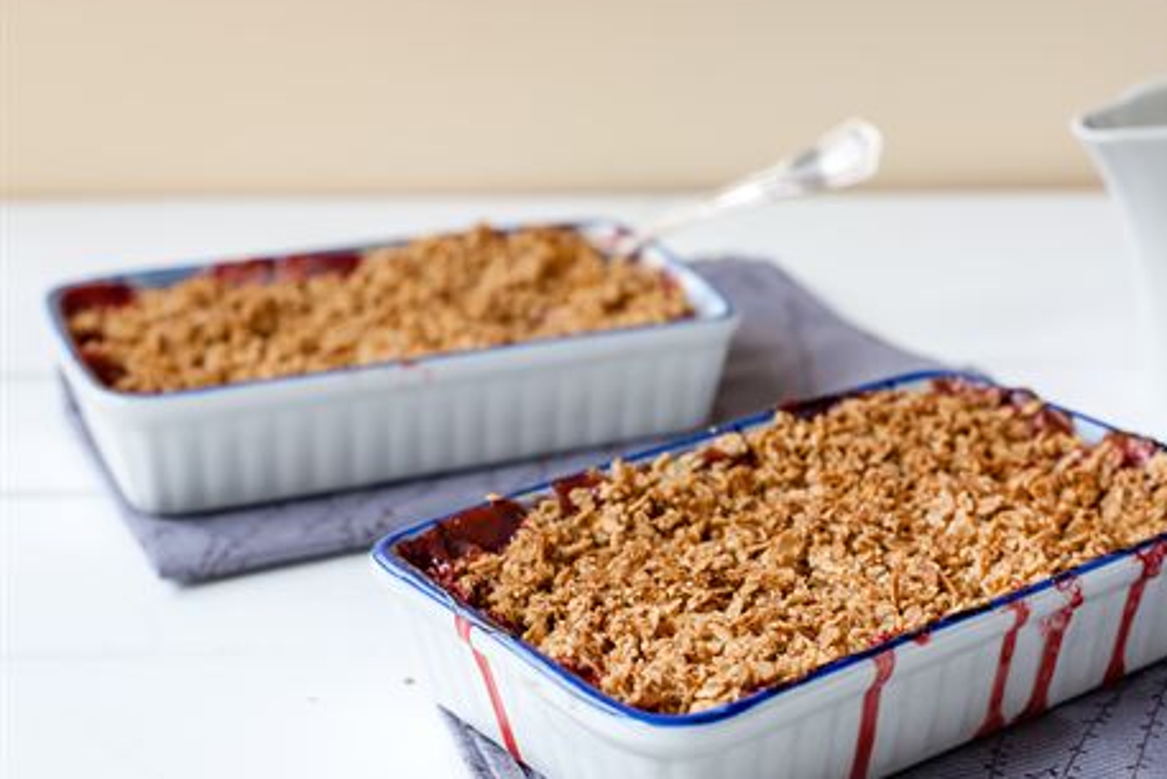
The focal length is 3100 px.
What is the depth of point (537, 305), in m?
1.051
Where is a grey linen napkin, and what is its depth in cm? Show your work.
Position in the image: (358, 519)
Opposite edges: (159, 565), (856, 328)
Size in the image = sqrt((856 - 159)^2 + (565 - 328)^2) = 736 px
Real size: about 24.0 cm
Depth = focal length * real size / size in the image = 3100 * 24.0 / 736 = 101.1 cm
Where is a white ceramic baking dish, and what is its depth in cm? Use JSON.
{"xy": [833, 701], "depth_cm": 78.3}
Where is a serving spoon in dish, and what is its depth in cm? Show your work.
Position in the image: (777, 182)
Opposite edges: (614, 249), (882, 139)
Size in the image = sqrt((882 - 614)^2 + (249 - 139)^2) = 290 px
Real size: about 10.4 cm
Depth = focal length * real size / size in the image = 3100 * 10.4 / 290 = 111.2 cm
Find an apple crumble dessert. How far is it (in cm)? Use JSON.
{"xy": [800, 540], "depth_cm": 86.2}
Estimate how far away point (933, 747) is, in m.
0.823
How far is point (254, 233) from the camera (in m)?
1.246
